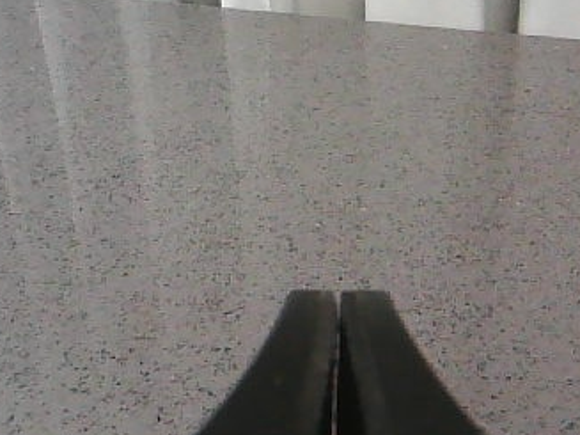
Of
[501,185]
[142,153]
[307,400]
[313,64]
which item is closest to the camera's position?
[307,400]

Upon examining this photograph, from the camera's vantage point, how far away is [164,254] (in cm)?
49.9

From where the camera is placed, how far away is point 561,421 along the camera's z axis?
388 millimetres

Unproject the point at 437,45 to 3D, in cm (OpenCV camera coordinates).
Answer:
(12.1, -14.2, 70.6)

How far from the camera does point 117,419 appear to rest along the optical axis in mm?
405

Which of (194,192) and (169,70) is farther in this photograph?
(169,70)

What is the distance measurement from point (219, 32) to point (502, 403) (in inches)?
17.72

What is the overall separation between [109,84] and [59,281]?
9.18 inches

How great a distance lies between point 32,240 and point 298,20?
0.342 m

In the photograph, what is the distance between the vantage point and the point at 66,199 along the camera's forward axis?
54.7 centimetres

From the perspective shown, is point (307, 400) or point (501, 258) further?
point (501, 258)

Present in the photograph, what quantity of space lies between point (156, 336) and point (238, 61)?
313 millimetres

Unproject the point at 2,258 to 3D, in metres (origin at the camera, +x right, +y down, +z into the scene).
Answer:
(-0.160, 0.022, 0.504)

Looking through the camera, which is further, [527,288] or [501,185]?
[501,185]

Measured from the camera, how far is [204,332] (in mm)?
446

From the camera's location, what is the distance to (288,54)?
2.305 ft

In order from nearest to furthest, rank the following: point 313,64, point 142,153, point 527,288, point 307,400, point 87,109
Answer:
1. point 307,400
2. point 527,288
3. point 142,153
4. point 87,109
5. point 313,64

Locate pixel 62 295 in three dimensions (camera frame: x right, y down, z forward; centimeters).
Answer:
(-11.9, 4.0, 47.4)

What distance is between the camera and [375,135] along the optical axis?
1.949 ft

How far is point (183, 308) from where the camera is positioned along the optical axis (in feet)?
1.516

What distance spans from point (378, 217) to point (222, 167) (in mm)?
114

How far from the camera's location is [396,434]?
80 millimetres

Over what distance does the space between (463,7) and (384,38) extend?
73mm
